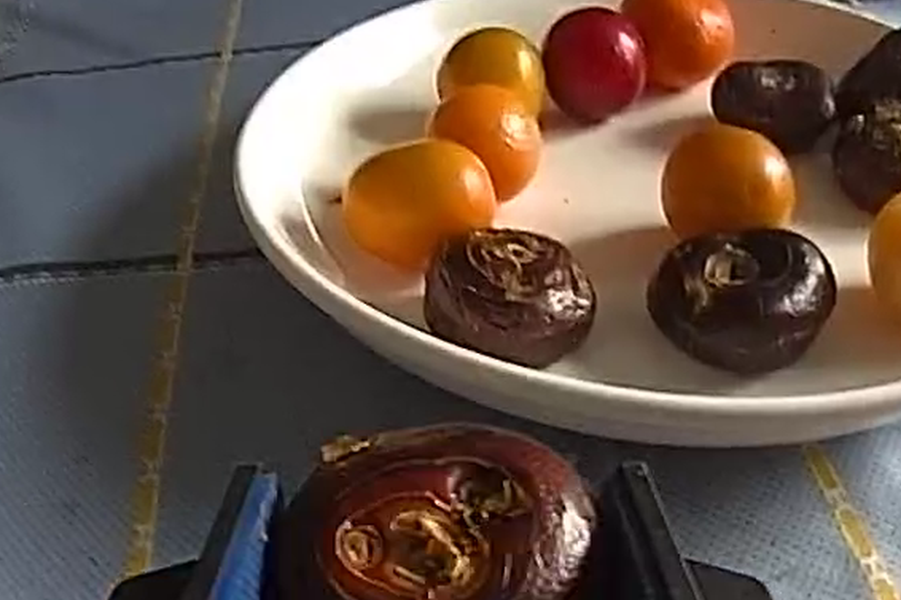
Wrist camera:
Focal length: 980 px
From this photo, how wide is the red fruit @ (596, 54)? (in cm) Leave out the unit.
3.6
Roughly how far is the red fruit @ (596, 54) from the white plate @ (357, 91) in the actual scene? (in cm) Leave out the unit.
8.3
Estimate how far from the lens the white plate @ (357, 91) is. (in cm) Leave out the unit.
33.5
